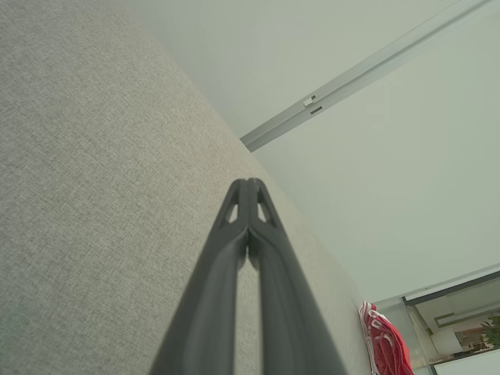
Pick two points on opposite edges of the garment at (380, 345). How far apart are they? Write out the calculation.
Physical size: about 6.7 cm
Edge pixels: (368, 349), (402, 339)
Apparent size = sqrt((402 - 368)^2 + (349 - 339)^2) = 35 px
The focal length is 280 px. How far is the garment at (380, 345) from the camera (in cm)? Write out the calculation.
Distance from the camera = focal length * physical size / apparent size = 280 * 6.7 / 35 = 53.6 cm
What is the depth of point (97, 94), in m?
0.245
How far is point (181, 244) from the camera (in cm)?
24.5
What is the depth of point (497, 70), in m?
0.688
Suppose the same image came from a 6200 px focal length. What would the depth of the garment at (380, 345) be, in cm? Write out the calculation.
Distance from the camera = focal length * physical size / apparent size = 6200 * 6.7 / 35 = 1186.9 cm
